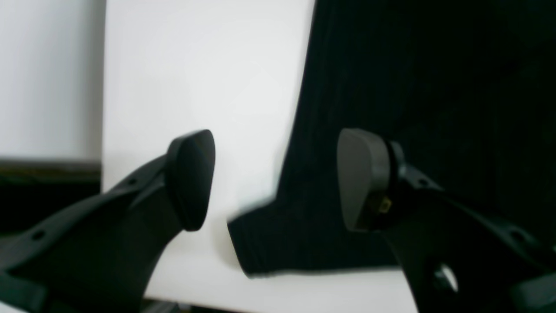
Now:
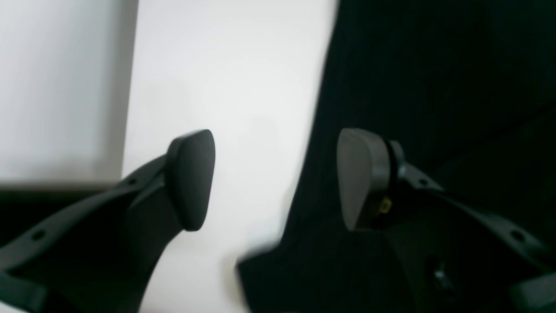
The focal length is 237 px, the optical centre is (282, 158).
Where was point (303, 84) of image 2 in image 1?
[296, 33]
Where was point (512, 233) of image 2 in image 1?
on the gripper
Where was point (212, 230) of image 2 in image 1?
hidden
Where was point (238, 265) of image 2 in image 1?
[228, 224]
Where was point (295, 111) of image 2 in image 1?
[287, 63]
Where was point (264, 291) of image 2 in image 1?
[257, 249]
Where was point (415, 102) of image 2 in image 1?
[415, 48]
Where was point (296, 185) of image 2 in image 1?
[289, 141]
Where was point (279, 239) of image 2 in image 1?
[271, 196]
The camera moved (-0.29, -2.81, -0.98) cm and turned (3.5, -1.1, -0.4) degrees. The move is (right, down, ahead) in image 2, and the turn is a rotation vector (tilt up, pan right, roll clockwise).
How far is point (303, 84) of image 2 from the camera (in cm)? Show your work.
Match in image 1: (296, 33)
Lens distortion: small
With the camera's turn undone = (296, 33) rotated by (-3.5, 1.1, 0.4) degrees = (301, 51)
Shift in y = 51 − 84 = -33 px
Pixels from centre = 51 − 158 = -107 px
Depth = (focal length × move down − pixels from centre × move ahead) / shift = (237 × (-2.81) − (-107) × (-0.98)) / (-33) = (-665.97 − 104.86) / (-33) = -770.83 / (-33) = 23.4 cm
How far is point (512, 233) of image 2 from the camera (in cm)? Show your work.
Match in image 1: it moves with the camera, so can't triangulate
Estimated depth ≈ 5.3 cm
